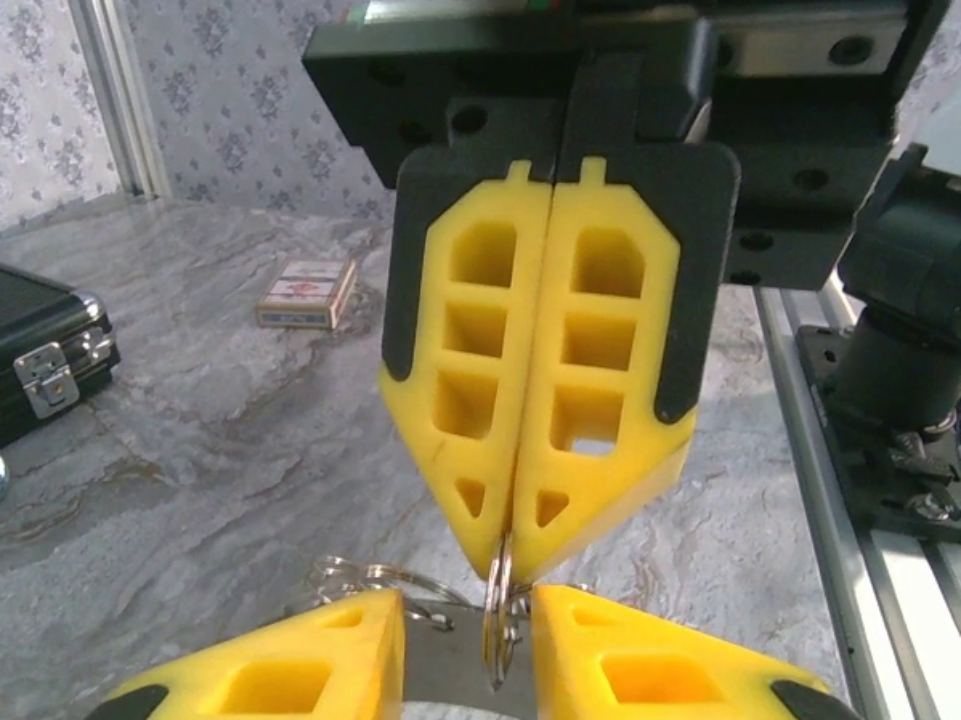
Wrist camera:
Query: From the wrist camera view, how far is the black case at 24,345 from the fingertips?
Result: Approx. 13.8 inches
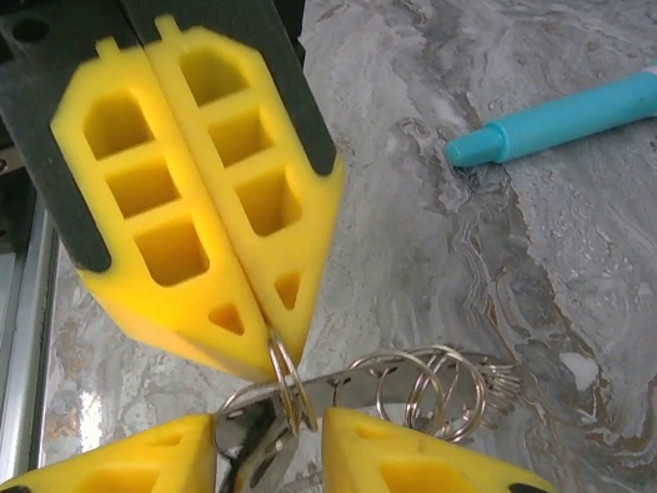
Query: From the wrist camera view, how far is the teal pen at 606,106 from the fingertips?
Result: Approx. 15.1 inches
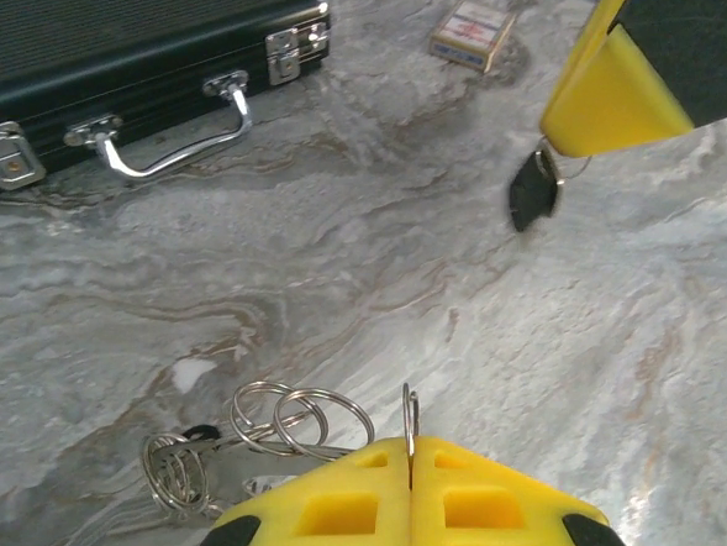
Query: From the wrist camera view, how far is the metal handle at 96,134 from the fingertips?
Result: Approx. 12.5 inches
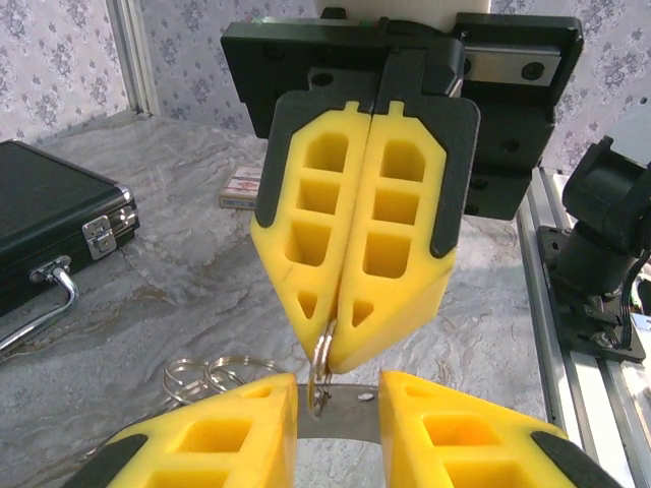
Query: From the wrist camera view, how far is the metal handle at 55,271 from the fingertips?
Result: Approx. 13.9 inches
